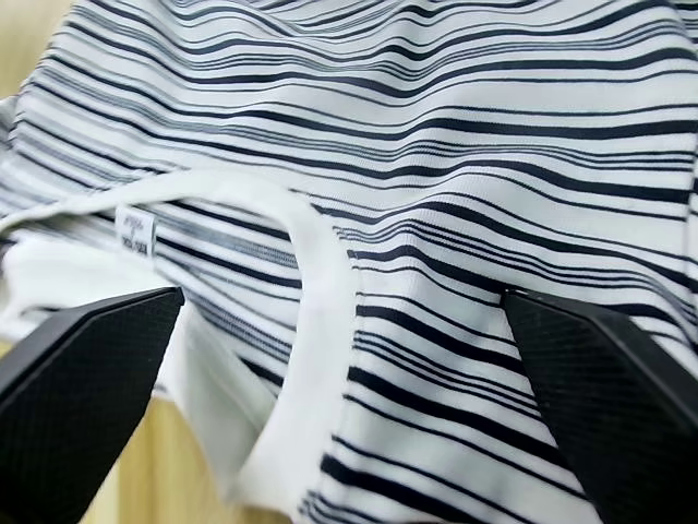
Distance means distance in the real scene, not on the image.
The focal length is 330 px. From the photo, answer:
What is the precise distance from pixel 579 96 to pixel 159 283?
15.2 cm

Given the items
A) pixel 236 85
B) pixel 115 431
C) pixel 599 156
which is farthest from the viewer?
pixel 236 85

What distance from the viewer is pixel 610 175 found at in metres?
0.10

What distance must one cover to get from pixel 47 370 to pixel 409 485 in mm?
76

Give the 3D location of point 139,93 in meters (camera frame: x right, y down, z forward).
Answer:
(-0.099, -0.088, 0.154)

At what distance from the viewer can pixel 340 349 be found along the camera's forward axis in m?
0.09

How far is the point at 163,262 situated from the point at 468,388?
11.1cm

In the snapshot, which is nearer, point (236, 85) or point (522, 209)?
point (522, 209)

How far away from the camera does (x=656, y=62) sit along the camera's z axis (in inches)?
4.42

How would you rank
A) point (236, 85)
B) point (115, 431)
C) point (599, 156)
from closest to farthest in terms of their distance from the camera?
point (115, 431) < point (599, 156) < point (236, 85)

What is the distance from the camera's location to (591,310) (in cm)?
6.6

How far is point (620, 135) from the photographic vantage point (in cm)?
9.7

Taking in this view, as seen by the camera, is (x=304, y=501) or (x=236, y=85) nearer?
(x=304, y=501)

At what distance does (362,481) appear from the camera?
0.08 metres

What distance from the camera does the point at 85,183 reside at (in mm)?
143

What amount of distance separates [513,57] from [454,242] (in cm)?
7.8

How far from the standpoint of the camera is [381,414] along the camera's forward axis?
81mm

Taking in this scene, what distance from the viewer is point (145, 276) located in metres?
0.12

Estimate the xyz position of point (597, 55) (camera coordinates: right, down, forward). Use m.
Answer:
(0.080, -0.074, 0.107)

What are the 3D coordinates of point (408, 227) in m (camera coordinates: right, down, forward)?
(0.017, -0.016, 0.097)

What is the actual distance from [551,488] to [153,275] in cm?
13.5

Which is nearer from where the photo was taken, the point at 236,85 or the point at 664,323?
the point at 664,323

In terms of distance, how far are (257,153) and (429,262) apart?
0.08m
